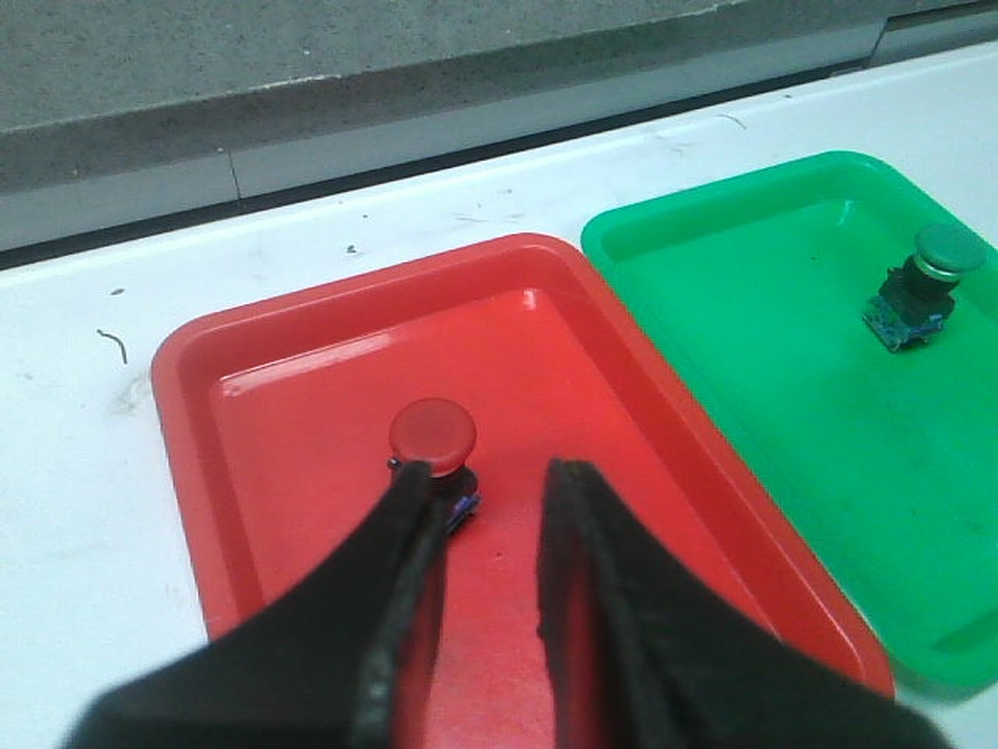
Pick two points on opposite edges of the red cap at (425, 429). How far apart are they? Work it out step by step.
Real size ≈ 3.7 cm
Opposite edges: (396, 415), (468, 451)
Apparent size = √((468 - 396)² + (451 - 415)²) = 80 px
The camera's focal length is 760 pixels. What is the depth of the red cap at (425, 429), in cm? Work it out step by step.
Distance from the camera = focal length · real size / apparent size = 760 · 3.7 / 80 = 35.1 cm
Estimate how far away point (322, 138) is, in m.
0.523
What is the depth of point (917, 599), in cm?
37.7
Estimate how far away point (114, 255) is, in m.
0.505
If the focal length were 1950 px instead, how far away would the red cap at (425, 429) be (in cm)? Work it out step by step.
Distance from the camera = focal length · real size / apparent size = 1950 · 3.7 / 80 = 90.2 cm
